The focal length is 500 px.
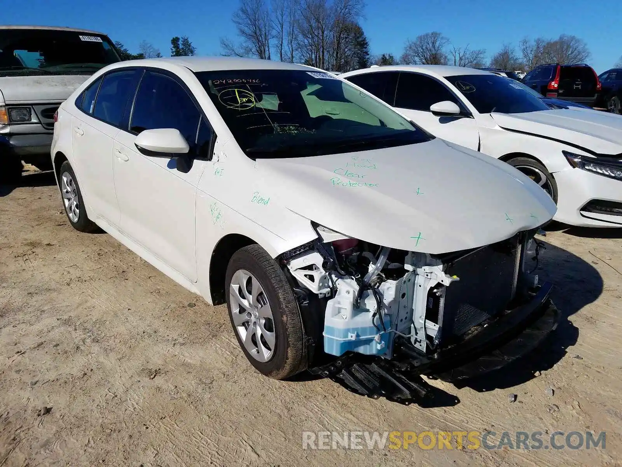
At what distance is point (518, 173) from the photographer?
3.29m

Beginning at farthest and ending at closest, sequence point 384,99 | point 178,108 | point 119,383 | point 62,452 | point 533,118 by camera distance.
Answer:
point 384,99 → point 533,118 → point 178,108 → point 119,383 → point 62,452

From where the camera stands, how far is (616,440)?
97.8 inches

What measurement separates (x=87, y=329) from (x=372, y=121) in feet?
8.19

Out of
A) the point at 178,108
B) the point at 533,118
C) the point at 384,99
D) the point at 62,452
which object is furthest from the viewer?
the point at 384,99

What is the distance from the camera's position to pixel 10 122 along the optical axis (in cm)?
671

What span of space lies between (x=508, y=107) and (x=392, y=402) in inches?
171

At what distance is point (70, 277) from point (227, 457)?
260 cm

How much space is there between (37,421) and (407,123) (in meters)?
3.12

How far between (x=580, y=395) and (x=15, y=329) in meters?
3.60

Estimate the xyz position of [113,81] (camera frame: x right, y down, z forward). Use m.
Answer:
(-1.72, -1.33, 4.38)

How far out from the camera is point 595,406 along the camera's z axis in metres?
2.72

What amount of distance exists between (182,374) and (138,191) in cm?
142

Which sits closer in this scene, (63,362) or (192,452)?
(192,452)

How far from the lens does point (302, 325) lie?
2527mm

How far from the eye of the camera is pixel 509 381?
9.63 ft

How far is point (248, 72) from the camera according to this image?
11.8 feet

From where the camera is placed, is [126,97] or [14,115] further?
[14,115]

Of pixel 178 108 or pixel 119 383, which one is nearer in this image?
pixel 119 383

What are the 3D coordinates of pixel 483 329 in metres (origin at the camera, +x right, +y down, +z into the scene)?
(0.93, 0.52, 2.71)

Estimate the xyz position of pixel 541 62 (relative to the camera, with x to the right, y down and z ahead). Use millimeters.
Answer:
(23497, -17361, 51125)

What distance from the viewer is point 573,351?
3229 mm

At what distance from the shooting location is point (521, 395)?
2.81 meters
